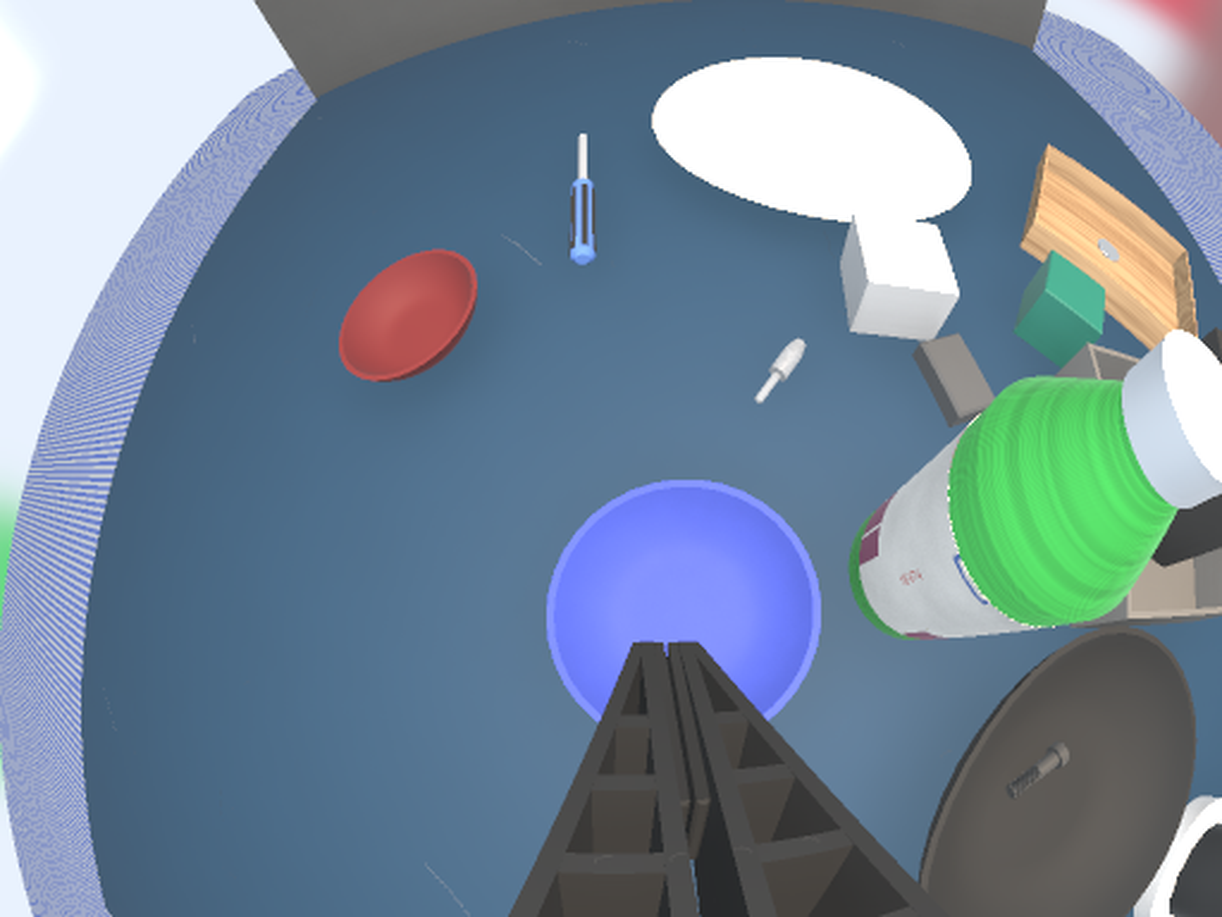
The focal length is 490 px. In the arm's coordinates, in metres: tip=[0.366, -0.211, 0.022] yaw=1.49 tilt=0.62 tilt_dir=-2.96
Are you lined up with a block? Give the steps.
Block: pixel (953, 378)
Spot straight below the gripper: (683, 656)
Offset right in the image ~ 0.136 m
Offset up in the image ~ 0.113 m
Image right, in the arm's axes = (cos(yaw), sin(yaw)) = (cos(1.49), sin(1.49)) = (0.081, 0.997)
Image up, in the arm's axes = (-sin(yaw), cos(yaw)) = (-0.997, 0.081)
Move = offset right * image right + offset up * image up = 0.136 * (0.081, 0.997) + 0.113 * (-0.997, 0.081) = (-0.102, 0.145) m
Target = tip + move = (0.366, -0.211) + (-0.102, 0.145) = (0.264, -0.066) m
Length of the move = sqrt((-0.102)**2 + 0.145**2) = 0.177 m
Lined up (within 0.02 m)? 0.177 >= 0.02, so no
